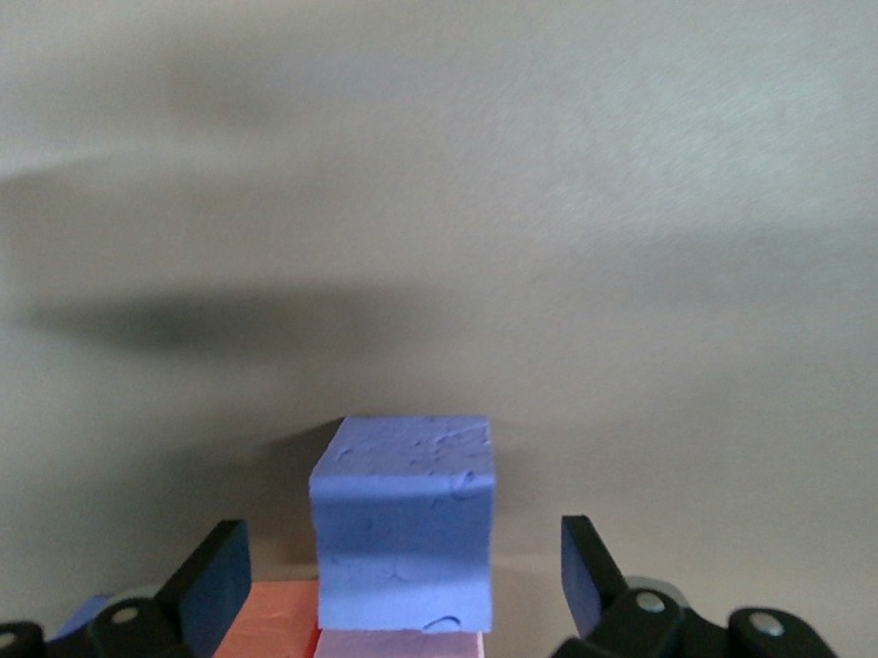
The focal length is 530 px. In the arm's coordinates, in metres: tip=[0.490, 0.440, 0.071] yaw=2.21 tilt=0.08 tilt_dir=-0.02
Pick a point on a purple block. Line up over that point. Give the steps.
Purple block: pixel (401, 521)
Going straight down, the gripper lands at: (409, 512)
Offset right in the picture ≈ -0.003 m
Offset up in the picture ≈ -0.003 m
Picture right, in the arm's axes = (cos(yaw), sin(yaw)) = (cos(2.21), sin(2.21)) = (-0.597, 0.803)
Picture up, in the arm's axes = (-sin(yaw), cos(yaw)) = (-0.803, -0.597)
Move = offset right × picture right + offset up × picture up = -0.003 × (-0.597, 0.803) + (-0.003) × (-0.803, -0.597) = (0.004, -0.001) m
Target = tip + move = (0.490, 0.440) + (0.004, -0.001) = (0.494, 0.439) m
Length of the move = √(0.004² + (-0.001)²) = 0.004 m
Lined up before moving (within 0.02 m)? 0.004 < 0.02, so yes
